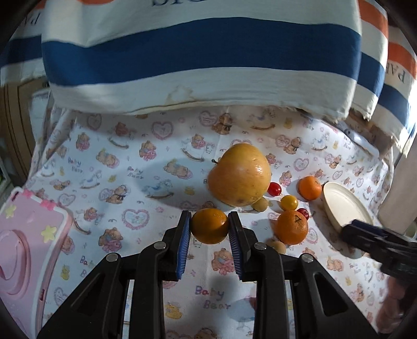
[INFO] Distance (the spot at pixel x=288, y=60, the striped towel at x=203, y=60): 9.2 centimeters
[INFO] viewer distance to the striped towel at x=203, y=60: 13.7 centimeters
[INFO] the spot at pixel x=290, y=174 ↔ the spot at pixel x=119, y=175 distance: 31.7 centimeters
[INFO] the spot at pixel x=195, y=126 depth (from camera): 24.1 centimeters
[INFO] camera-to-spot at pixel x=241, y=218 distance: 21.7 centimeters
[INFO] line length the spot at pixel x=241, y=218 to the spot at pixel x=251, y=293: 10.7 centimeters
